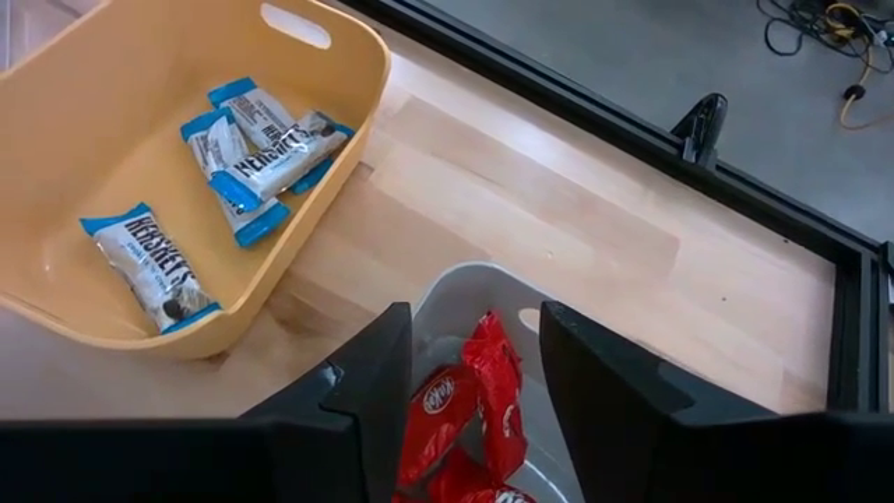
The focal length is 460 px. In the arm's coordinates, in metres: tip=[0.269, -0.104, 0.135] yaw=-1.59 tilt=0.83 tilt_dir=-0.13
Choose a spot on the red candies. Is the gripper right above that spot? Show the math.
Red candies: at (461, 407)
Where the gripper would land: (436, 402)
Gap right in the image ≈ 0.012 m
Gap up in the image ≈ -0.002 m
Image right, in the arm's axes = (cos(yaw), sin(yaw)) = (cos(-1.59), sin(-1.59)) = (-0.019, -1.000)
Image up, in the arm's axes = (-sin(yaw), cos(yaw)) = (1.000, -0.019)
Move = gap right · image right + gap up · image up = 0.012 · (-0.019, -1.000) + (-0.002) · (1.000, -0.019) = (-0.002, -0.012) m
New position = tip + move = (0.269, -0.104) + (-0.002, -0.012) = (0.267, -0.116) m
Length of the move = √((-0.002)² + (-0.012)²) = 0.012 m
Lined up (within 0.02 m)? 0.012 < 0.02, so yes
